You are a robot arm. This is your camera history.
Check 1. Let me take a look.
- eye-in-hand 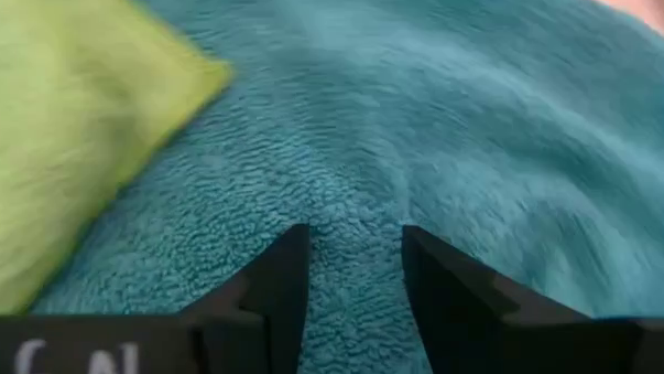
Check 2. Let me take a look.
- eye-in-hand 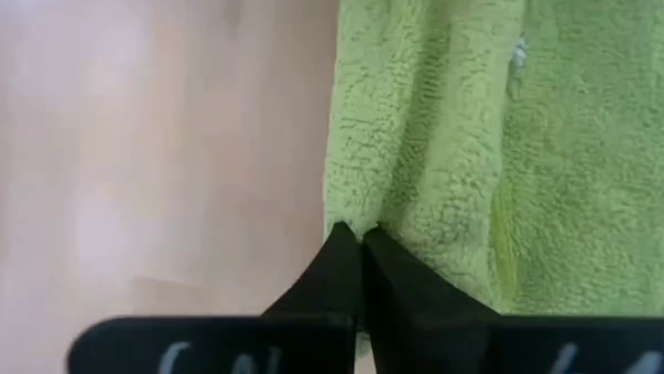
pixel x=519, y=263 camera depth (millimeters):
115
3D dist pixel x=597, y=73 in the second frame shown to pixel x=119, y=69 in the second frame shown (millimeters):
199
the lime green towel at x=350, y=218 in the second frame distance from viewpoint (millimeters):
105
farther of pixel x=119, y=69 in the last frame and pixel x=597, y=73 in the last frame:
pixel x=119, y=69 in the last frame
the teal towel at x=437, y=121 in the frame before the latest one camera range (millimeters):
123
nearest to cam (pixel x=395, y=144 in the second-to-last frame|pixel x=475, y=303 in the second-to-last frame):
pixel x=475, y=303 in the second-to-last frame
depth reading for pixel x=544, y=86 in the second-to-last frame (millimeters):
135
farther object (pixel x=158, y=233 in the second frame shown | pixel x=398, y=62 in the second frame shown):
pixel x=158, y=233 in the second frame shown
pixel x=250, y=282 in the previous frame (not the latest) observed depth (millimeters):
69
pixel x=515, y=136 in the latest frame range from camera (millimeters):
115
